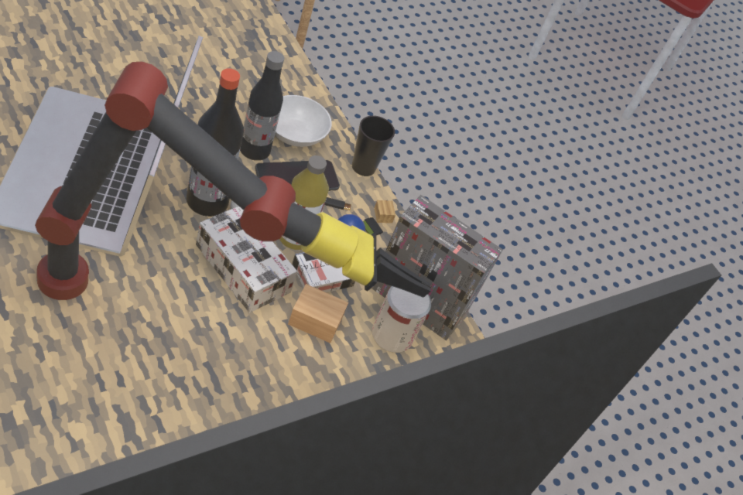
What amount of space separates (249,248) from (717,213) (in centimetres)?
195.1

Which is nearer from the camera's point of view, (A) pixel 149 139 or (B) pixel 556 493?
(A) pixel 149 139

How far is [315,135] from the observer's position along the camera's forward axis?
1.904m

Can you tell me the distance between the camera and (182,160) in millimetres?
1788

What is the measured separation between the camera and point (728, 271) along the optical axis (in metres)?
2.923

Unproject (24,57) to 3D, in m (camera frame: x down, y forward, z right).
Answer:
(-0.362, 1.851, -0.661)

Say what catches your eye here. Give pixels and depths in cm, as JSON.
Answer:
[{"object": "bottle", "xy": [227, 135], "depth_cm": 157.9}, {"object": "laptop", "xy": [56, 157], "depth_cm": 170.4}]

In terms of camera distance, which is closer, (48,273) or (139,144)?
(48,273)

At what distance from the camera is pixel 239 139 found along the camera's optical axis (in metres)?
1.601

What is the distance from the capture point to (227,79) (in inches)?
59.47

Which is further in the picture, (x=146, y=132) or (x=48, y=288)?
(x=146, y=132)

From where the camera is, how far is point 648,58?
138.49 inches

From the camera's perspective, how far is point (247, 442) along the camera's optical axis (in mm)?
931

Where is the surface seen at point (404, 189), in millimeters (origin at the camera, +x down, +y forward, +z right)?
(-166, 2797, 95)

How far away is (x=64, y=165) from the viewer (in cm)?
169.7

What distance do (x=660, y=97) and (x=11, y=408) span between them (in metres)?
2.611

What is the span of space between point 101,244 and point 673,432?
1582 mm

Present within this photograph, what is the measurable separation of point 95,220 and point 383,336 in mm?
524
